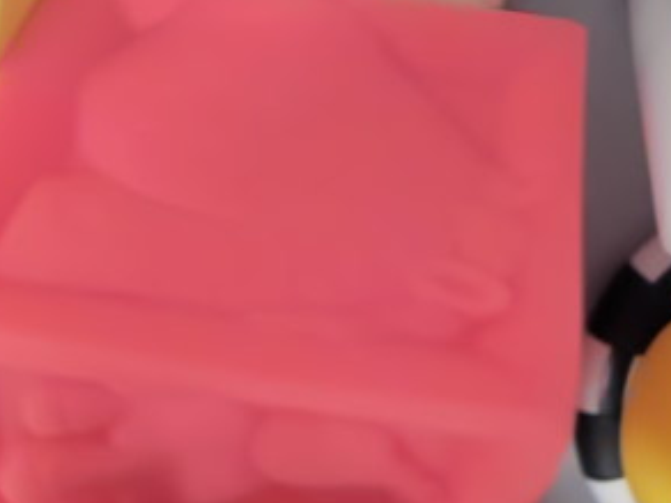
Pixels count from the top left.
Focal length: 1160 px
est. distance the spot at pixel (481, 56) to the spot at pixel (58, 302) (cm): 4.4
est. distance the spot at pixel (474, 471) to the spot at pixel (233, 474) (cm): 1.9
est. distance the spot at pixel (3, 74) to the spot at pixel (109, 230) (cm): 2.1
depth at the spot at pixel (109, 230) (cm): 9.2
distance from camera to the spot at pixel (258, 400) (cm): 8.6
